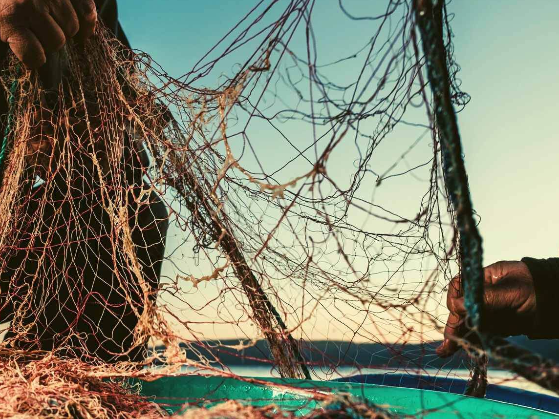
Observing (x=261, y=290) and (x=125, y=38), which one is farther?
(x=125, y=38)

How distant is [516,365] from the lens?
1.74 ft

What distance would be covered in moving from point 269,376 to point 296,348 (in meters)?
0.14

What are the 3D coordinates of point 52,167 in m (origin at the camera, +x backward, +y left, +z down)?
(-1.21, 0.46, -0.08)

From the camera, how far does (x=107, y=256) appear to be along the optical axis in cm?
154

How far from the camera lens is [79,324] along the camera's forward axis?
1625 millimetres

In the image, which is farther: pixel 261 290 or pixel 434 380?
pixel 434 380

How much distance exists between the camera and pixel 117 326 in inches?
60.3

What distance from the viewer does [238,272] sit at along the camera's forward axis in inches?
44.2

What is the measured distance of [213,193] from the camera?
1.10 metres

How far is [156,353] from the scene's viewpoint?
1109 millimetres

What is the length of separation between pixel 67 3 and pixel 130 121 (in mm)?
232

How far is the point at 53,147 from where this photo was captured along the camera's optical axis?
3.87 ft

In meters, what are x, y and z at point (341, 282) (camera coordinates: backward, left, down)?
(-0.95, -0.10, 0.12)

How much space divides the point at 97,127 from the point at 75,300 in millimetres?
439

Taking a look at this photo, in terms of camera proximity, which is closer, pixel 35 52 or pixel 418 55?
pixel 418 55

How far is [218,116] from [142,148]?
0.93 feet

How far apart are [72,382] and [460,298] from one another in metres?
0.71

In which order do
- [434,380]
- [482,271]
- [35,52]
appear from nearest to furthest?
[482,271] → [35,52] → [434,380]

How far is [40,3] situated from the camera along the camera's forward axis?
107 cm

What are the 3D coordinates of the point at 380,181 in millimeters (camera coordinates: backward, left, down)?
(-903, -146, -38)

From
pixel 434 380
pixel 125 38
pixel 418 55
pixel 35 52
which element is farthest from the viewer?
pixel 125 38

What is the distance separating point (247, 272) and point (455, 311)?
0.41 m
